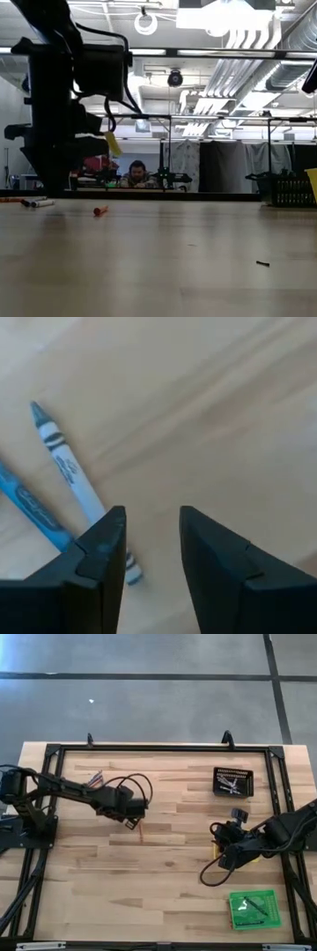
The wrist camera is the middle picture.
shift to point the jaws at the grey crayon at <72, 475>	3 cm left, then 1 cm up
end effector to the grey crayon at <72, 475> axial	3 cm
